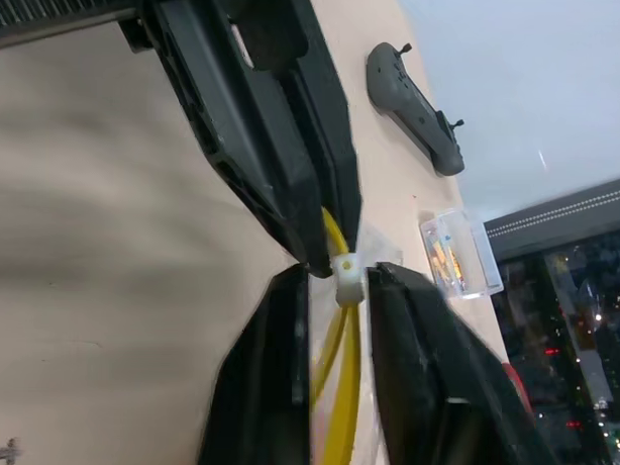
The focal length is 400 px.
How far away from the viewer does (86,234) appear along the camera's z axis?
0.144 metres

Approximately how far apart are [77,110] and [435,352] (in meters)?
0.159

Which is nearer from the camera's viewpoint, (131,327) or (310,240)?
(310,240)

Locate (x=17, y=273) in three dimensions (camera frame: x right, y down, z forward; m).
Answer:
(-0.093, 0.013, 0.123)

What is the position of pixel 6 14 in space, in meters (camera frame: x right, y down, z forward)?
(-0.060, -0.043, 0.076)

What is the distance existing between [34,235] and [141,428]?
7.8 cm

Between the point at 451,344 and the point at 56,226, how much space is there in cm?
13.5

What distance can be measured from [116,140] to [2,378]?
0.097 metres

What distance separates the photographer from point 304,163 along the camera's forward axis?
8.7 cm

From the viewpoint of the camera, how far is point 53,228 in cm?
13.5

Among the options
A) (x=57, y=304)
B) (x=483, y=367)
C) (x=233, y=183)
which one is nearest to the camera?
(x=483, y=367)

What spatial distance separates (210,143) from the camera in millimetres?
84

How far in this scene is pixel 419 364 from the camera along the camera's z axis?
63mm

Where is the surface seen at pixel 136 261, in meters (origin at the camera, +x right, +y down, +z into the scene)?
(-0.069, 0.012, 0.157)

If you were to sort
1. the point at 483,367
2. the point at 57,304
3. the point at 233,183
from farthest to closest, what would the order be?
the point at 57,304 > the point at 233,183 > the point at 483,367

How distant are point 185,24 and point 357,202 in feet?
0.177

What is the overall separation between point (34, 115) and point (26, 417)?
0.103 m

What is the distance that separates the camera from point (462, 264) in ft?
1.604

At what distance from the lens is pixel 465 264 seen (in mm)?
494

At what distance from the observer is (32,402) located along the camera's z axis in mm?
117

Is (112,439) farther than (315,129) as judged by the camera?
Yes

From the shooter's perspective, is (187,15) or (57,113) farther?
(57,113)

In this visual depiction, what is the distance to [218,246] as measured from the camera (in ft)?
0.630
